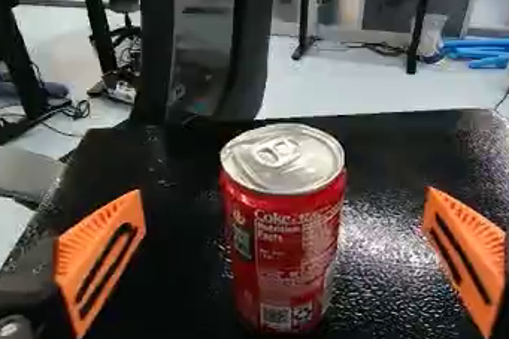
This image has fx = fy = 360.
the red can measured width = 5.1 cm
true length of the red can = 10.8 cm
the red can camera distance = 15.4 cm
